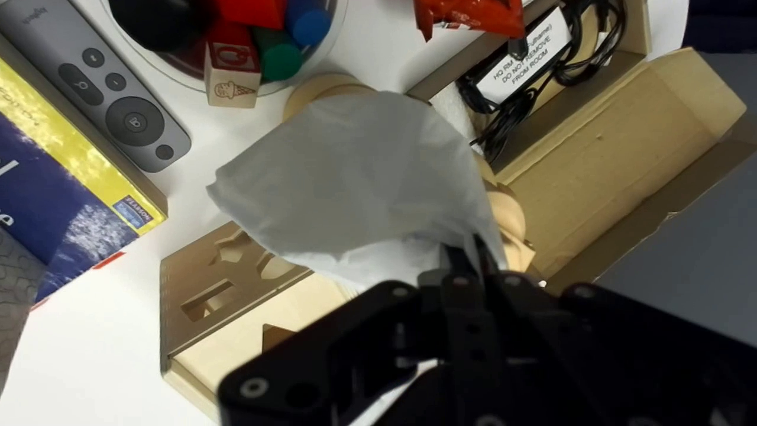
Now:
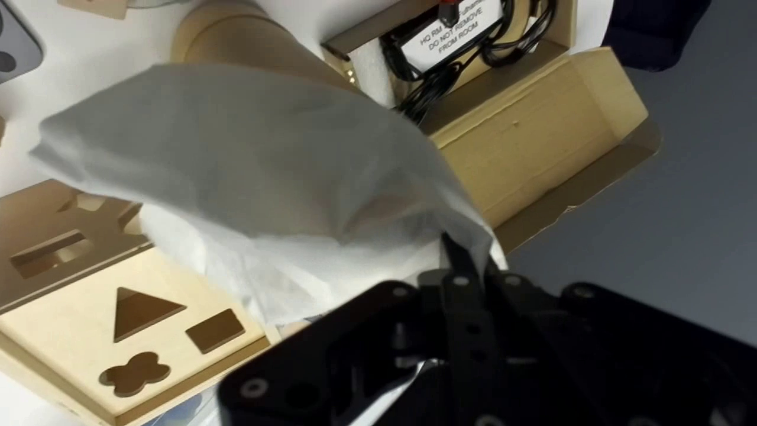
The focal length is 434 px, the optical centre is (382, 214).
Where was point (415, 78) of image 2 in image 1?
[492, 110]
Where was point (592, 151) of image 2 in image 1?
[688, 153]
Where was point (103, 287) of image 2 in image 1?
[252, 325]
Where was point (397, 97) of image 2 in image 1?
[477, 130]
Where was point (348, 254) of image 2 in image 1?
hidden
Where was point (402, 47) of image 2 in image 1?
[477, 85]
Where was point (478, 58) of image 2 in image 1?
[551, 81]
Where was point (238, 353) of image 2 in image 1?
hidden
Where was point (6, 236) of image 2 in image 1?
[174, 289]
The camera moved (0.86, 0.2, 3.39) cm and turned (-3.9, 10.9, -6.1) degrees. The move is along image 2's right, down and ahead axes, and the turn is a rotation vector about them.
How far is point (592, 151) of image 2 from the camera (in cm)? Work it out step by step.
In image 1: (688, 153)
Lens distortion: small
Without the rotation = (688, 153) rotated by (3.9, -10.9, 6.1) degrees = (586, 156)
Disparity in x = 586 - 592 = -6 px, too small to triangulate
Depth by eye ≈ 47.5 cm
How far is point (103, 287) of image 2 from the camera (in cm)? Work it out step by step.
In image 1: (252, 325)
Lens distortion: small
Without the rotation = (252, 325) rotated by (3.9, -10.9, 6.1) degrees = (148, 282)
Disparity in x = 148 - 103 = 45 px
Pixels from centre = 148 - 382 = -234 px
Depth = (focal length × move right - pixels from centre × move ahead) / disparity = (434 × 0.86 - (-234) × 3.39) / 45 = (373.24 - (-793.26)) / 45 = 1166.5 / 45 = 25.9 cm
